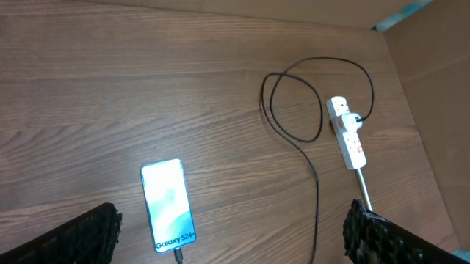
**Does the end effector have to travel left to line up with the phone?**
Yes.

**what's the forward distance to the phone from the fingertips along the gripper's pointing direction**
Around 262 mm.

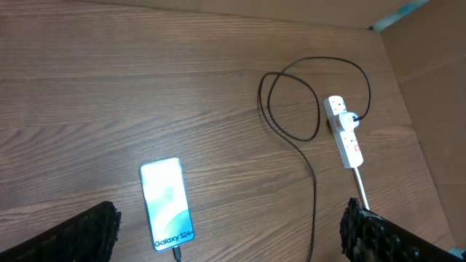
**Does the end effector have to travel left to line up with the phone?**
Yes.

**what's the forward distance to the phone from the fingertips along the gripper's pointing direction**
Around 277 mm.

